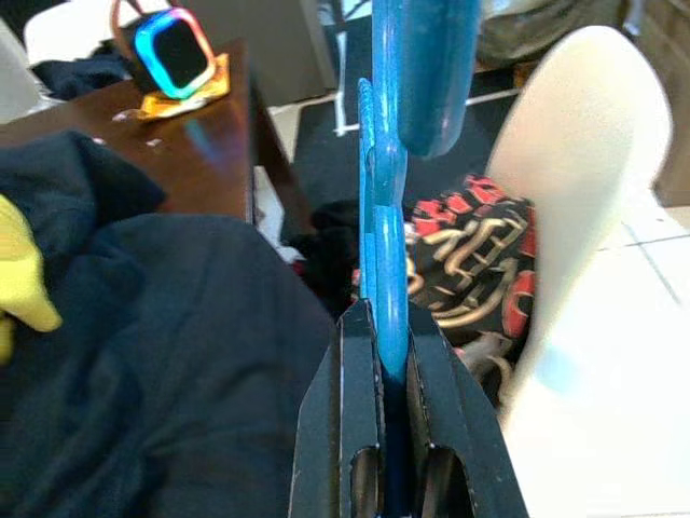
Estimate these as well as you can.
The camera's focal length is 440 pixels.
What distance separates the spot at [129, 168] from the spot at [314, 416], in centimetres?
35.9 centimetres
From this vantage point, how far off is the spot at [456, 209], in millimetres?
429 millimetres
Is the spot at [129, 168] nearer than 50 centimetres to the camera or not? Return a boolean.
true
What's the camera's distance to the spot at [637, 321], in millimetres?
913 millimetres
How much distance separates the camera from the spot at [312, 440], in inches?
2.7 inches
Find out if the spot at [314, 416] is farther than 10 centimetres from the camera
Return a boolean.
false
